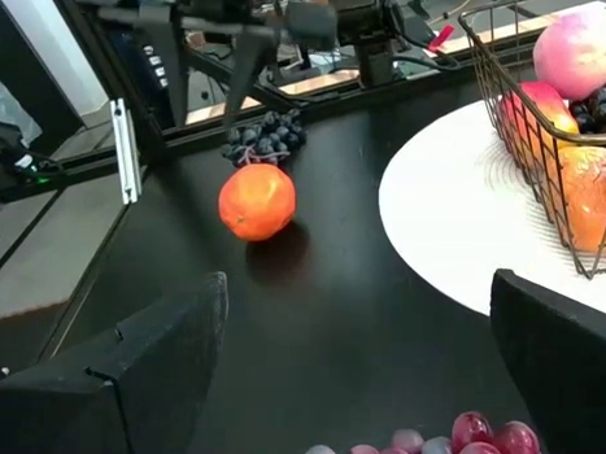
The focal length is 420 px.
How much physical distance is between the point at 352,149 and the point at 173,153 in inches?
11.49

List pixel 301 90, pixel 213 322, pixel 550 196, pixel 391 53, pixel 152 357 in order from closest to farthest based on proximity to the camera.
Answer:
pixel 152 357
pixel 213 322
pixel 550 196
pixel 391 53
pixel 301 90

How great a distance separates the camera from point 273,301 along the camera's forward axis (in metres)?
0.351

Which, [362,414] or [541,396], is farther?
[362,414]

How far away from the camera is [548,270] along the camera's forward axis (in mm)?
287

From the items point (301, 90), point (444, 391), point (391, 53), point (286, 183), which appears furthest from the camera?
point (301, 90)

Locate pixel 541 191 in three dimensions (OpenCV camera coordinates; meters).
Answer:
(0.181, -0.027, 0.307)

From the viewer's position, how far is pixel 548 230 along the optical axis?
315mm

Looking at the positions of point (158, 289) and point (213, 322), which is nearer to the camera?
point (213, 322)

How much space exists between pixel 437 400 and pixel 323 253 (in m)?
0.166

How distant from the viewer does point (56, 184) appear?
692mm

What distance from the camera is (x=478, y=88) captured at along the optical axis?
0.537 m

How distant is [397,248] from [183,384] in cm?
28.9

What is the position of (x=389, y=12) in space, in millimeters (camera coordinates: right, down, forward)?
(113, -279, 537)

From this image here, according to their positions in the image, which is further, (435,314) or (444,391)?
(435,314)

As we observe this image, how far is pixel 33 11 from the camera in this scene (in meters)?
3.212

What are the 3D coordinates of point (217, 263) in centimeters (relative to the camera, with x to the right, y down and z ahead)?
(-8.2, 3.6, 41.3)

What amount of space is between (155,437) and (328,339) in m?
0.240

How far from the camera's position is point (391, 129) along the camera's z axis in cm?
52.3

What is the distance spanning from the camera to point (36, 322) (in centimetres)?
43.2

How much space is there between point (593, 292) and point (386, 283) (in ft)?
0.460

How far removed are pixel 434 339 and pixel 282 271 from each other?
14.9 centimetres

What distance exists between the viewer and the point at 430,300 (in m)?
0.302
